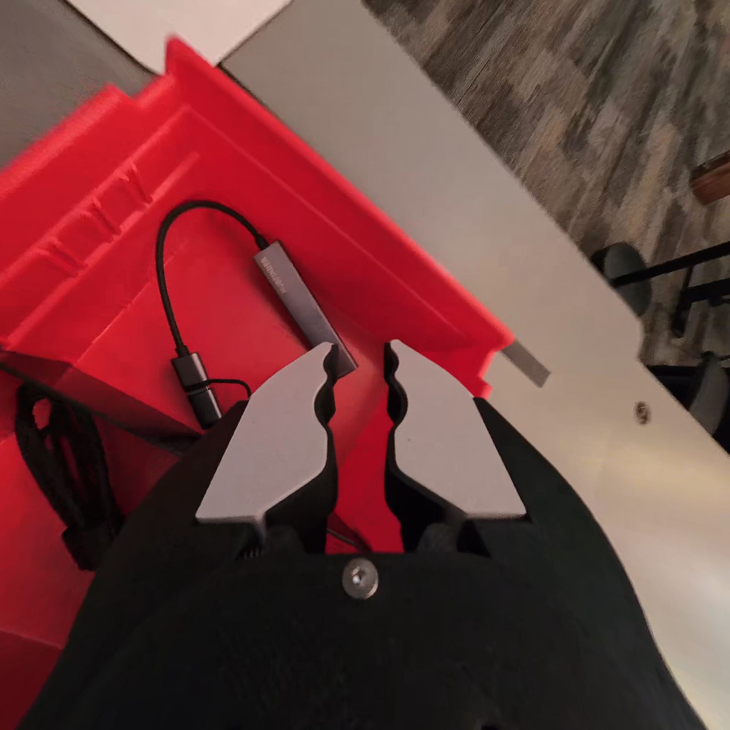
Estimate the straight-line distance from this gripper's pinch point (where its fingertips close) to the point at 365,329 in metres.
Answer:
0.11

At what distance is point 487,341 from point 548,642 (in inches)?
6.58

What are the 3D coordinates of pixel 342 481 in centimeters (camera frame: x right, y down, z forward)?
(-1.7, 8.9, 23.2)

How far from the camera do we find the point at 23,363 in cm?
13.1

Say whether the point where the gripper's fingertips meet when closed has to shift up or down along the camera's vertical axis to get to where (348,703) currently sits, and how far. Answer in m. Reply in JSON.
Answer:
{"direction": "down", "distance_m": 0.049}

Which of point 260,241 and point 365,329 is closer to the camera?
point 260,241

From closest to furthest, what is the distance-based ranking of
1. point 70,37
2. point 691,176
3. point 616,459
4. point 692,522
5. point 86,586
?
point 86,586 → point 70,37 → point 616,459 → point 692,522 → point 691,176

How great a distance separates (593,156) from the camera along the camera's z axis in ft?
5.24

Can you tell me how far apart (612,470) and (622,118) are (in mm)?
2318

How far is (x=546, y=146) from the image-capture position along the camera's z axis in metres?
1.47

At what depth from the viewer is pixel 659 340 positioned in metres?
1.66

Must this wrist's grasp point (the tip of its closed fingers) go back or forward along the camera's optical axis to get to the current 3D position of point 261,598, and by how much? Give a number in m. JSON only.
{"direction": "back", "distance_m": 0.097}

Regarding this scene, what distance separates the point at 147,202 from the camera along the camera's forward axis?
0.16 meters

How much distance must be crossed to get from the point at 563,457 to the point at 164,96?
16.85 inches

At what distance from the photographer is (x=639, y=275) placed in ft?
4.65

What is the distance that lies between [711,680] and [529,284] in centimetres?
64.2

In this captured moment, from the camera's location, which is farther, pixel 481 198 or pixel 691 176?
pixel 691 176

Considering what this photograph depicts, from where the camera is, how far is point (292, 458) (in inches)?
3.00

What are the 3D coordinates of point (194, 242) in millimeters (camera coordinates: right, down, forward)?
(-118, -85, 211)

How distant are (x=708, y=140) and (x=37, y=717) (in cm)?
351.9

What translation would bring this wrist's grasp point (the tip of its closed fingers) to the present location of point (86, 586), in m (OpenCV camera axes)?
(-0.160, 0.135, 0.032)

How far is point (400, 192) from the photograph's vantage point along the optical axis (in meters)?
0.28

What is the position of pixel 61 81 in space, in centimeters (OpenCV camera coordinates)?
(-19.2, -18.0, 19.4)

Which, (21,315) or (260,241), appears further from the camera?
(260,241)

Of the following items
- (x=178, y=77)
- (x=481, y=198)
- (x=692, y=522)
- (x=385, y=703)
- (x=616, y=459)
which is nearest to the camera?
(x=385, y=703)

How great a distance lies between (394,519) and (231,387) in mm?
139

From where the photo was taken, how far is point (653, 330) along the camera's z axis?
1.64 meters
